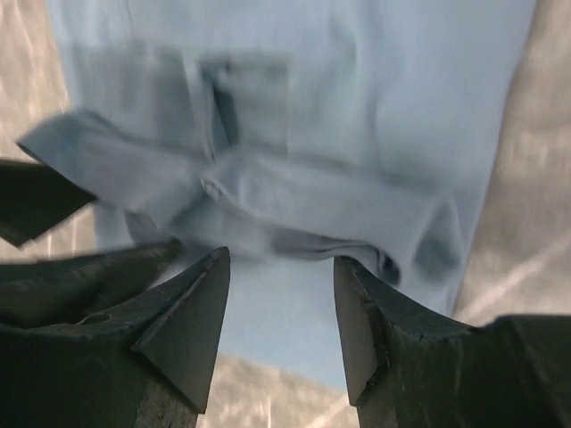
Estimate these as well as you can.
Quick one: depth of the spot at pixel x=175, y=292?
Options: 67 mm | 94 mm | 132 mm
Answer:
94 mm
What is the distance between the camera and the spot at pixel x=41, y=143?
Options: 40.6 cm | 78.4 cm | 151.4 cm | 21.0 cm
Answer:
21.0 cm
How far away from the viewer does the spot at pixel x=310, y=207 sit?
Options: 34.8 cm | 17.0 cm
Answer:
17.0 cm
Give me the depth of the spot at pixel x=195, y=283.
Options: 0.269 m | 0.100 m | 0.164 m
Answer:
0.100 m
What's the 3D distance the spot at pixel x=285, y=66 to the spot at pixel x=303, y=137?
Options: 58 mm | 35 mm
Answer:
35 mm
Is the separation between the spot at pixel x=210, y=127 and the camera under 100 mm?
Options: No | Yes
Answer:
No
